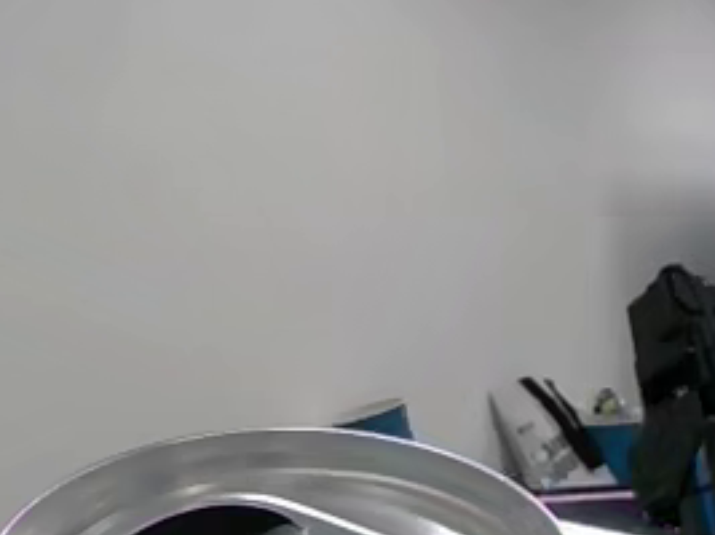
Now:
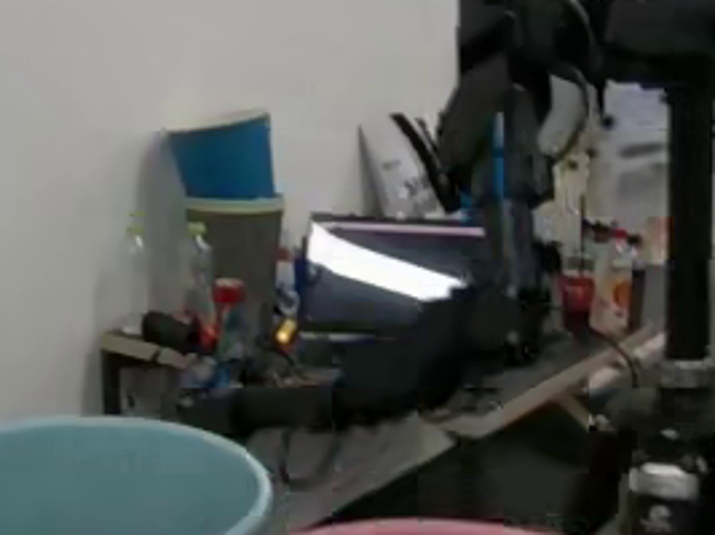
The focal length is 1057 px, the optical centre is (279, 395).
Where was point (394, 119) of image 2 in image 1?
[523, 383]
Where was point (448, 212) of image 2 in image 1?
[592, 470]
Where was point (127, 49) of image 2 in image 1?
[262, 357]
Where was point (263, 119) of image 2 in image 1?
[399, 407]
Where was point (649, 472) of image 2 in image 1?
out of view
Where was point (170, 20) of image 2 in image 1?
[300, 324]
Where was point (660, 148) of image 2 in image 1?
out of view
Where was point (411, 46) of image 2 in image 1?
[528, 312]
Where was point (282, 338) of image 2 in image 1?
out of view
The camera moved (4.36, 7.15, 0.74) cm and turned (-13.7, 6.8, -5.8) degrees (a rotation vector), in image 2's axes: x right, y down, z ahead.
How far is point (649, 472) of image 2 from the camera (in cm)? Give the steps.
Same point in image 1: out of view, so can't triangulate
Depth ≈ 71.7 cm
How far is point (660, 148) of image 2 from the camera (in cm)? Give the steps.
Same point in image 1: out of view, so can't triangulate
Depth ≈ 345.1 cm
